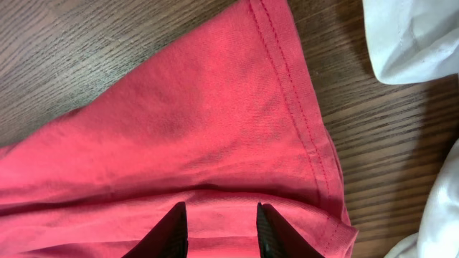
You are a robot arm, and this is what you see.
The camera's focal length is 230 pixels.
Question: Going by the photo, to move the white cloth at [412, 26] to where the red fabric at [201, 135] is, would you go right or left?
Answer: Left.

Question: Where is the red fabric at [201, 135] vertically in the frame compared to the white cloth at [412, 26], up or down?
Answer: Down.

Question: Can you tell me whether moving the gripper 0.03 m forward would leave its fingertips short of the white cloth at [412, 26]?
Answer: Yes.

